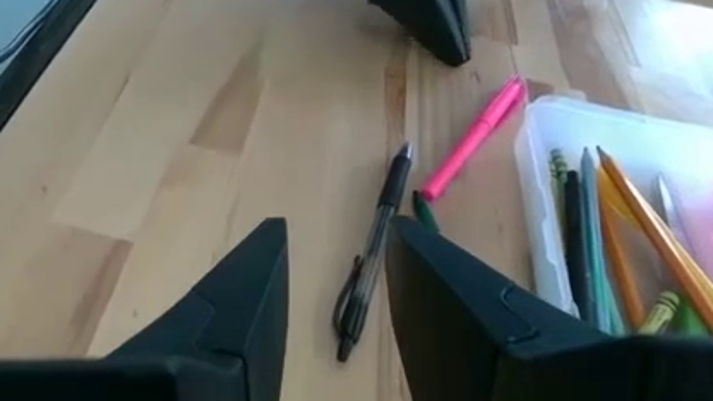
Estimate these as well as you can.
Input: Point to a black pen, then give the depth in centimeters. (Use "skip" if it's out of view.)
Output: x=372, y=254, 28.4 centimetres
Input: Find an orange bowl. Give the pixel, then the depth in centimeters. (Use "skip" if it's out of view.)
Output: skip
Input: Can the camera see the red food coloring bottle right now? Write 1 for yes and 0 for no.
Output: 0
